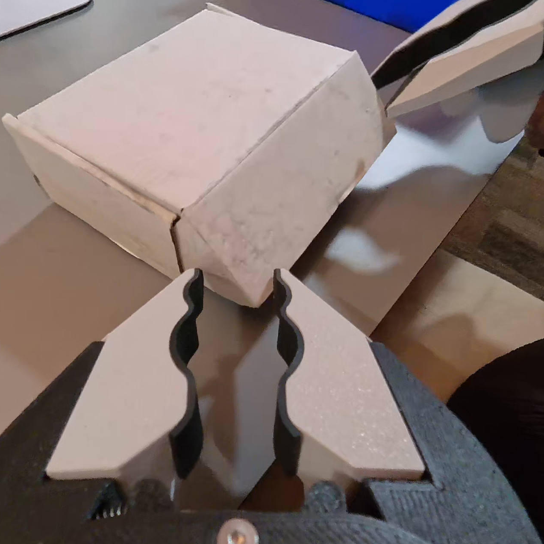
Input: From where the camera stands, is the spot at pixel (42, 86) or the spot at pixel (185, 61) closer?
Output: spot at pixel (185, 61)
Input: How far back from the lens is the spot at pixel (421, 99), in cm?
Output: 19.2
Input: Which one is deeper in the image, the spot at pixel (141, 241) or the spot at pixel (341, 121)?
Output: spot at pixel (341, 121)
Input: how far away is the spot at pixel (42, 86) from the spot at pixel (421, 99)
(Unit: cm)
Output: 26.7
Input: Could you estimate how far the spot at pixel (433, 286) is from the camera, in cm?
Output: 30.6
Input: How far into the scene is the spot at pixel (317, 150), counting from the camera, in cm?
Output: 18.2
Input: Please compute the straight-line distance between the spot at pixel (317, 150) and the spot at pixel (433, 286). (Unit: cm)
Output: 18.4
